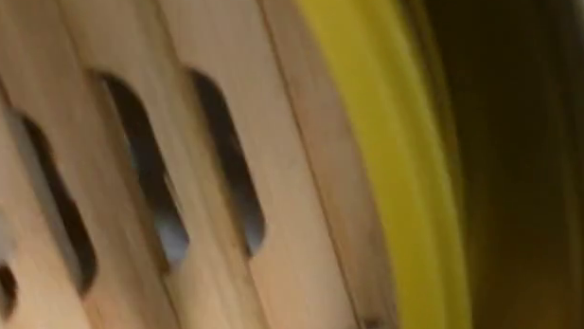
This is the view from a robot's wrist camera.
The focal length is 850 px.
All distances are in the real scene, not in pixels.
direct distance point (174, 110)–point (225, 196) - 14 mm.
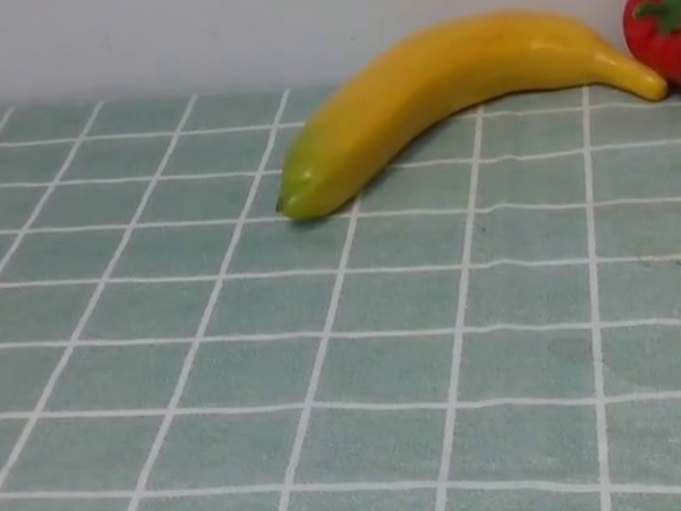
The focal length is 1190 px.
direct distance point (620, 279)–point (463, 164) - 101 mm.
